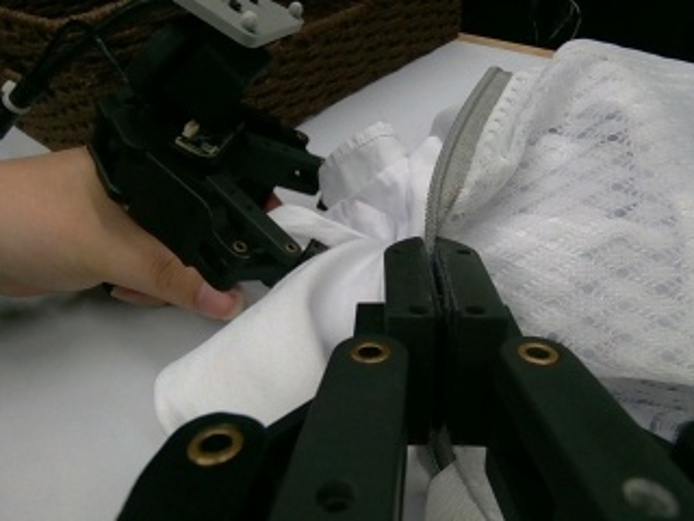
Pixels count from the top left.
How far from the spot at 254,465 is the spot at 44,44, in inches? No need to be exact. 12 in
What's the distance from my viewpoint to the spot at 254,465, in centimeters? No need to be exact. 5 cm
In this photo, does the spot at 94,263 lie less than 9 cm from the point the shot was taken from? no
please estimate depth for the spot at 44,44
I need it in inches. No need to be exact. 11 in
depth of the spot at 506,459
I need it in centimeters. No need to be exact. 7 cm
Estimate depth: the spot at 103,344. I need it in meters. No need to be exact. 0.25 m
